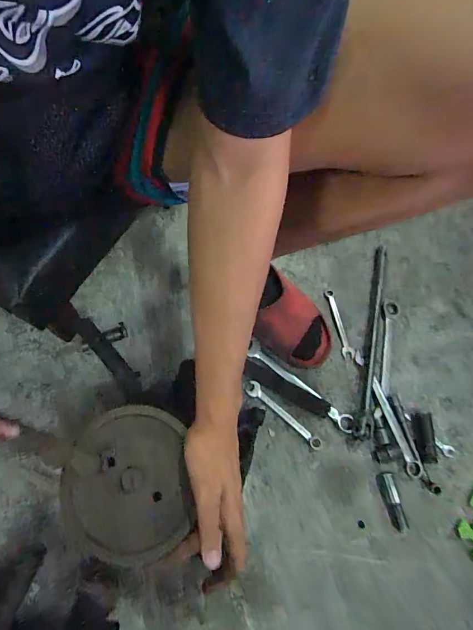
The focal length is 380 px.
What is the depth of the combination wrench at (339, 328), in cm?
68.5
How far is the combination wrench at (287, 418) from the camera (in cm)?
62.5
